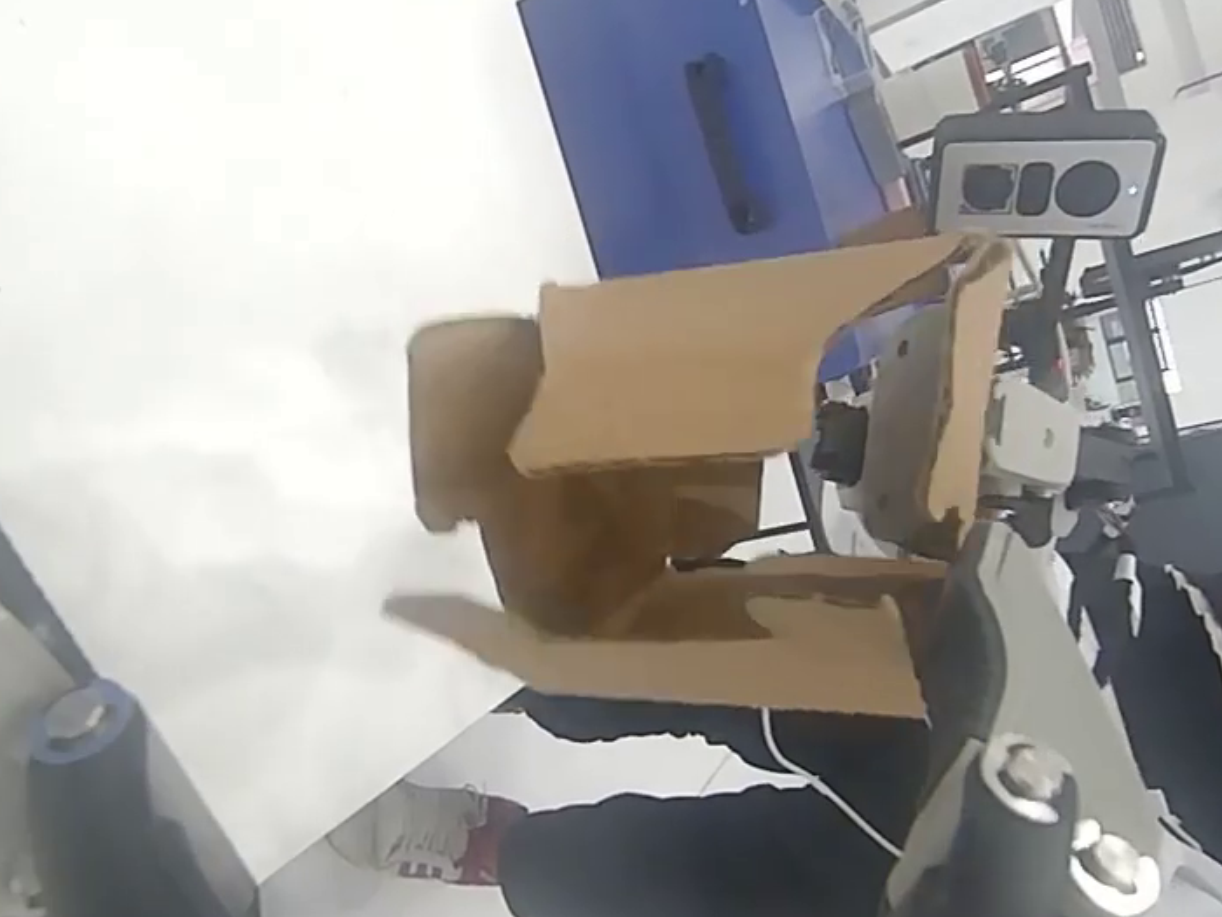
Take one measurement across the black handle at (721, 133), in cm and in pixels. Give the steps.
Physical size ≈ 14.1 cm
Edges: (700, 57), (750, 232)
Size in pixels = √((750 - 700)² + (232 - 57)²) = 182 px
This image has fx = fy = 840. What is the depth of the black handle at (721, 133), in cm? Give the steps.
Distance = focal length × physical size / size in pixels = 840 × 14.1 / 182 = 65.1 cm
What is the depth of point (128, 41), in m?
0.341
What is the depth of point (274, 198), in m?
0.391
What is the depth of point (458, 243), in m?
0.506
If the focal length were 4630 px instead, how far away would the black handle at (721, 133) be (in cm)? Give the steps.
Distance = focal length × physical size / size in pixels = 4630 × 14.1 / 182 = 358.7 cm
